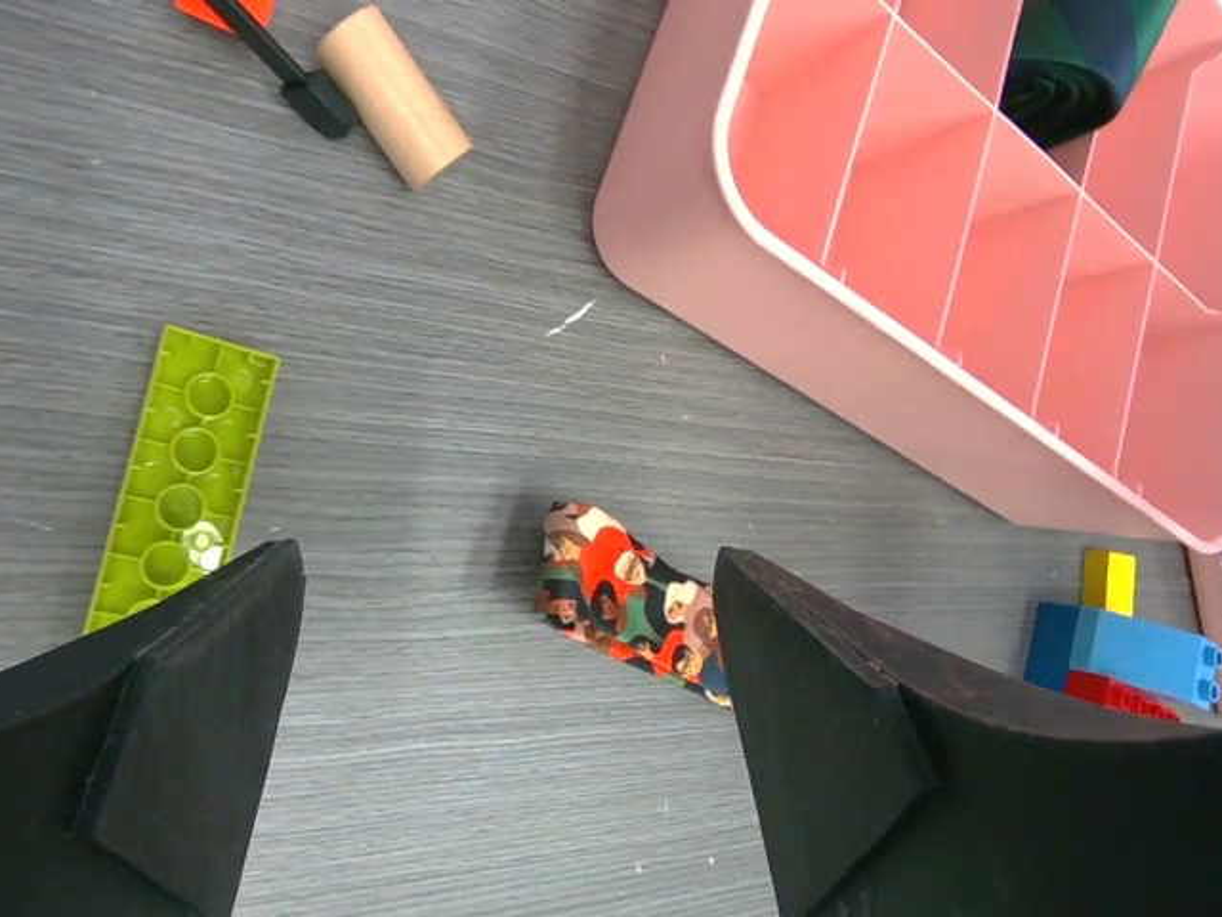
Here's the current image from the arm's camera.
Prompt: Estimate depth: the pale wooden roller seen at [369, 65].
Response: 24.5 cm.

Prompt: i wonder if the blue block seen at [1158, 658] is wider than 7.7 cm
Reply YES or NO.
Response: NO.

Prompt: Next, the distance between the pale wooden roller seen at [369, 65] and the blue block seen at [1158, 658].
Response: 42.8 cm.

